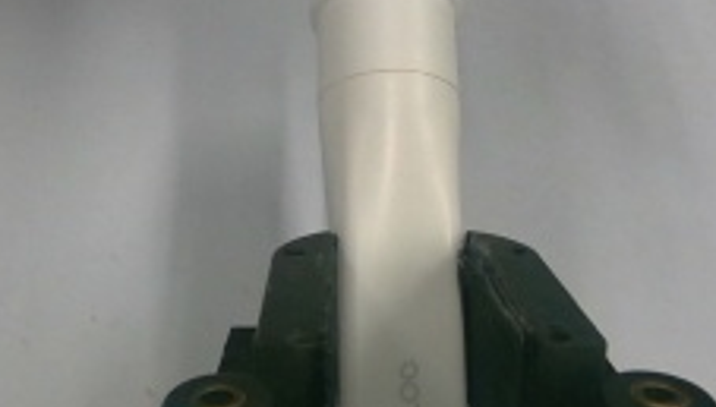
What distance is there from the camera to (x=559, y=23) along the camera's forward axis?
0.727ft

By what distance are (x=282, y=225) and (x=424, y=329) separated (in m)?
0.067

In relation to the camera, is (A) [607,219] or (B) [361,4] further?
(A) [607,219]

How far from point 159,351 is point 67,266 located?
2.5 cm

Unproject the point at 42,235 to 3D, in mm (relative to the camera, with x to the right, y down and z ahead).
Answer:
(-62, 6, 134)

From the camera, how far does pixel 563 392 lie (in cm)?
7.3

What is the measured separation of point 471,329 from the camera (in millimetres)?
92

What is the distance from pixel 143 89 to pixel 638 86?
0.496ft

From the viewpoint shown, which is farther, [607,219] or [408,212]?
[607,219]

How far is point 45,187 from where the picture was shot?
13.9cm

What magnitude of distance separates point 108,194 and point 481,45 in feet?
0.379

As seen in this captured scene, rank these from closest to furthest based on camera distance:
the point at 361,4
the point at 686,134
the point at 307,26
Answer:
the point at 361,4, the point at 307,26, the point at 686,134

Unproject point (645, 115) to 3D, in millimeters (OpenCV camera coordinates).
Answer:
(88, -27, 215)

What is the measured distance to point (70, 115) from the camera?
14.8 cm

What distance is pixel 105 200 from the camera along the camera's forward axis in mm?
142

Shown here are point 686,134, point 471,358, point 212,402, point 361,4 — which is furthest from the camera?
point 686,134

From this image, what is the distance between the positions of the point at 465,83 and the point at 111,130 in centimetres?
9.6

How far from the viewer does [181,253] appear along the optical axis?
142 mm

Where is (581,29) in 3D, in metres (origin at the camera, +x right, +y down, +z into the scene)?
(0.071, -0.055, 0.224)

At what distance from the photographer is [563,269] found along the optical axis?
17.5cm

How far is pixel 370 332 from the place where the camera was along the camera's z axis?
9.3 centimetres

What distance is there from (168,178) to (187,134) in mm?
12

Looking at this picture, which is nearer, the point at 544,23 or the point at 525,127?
the point at 525,127
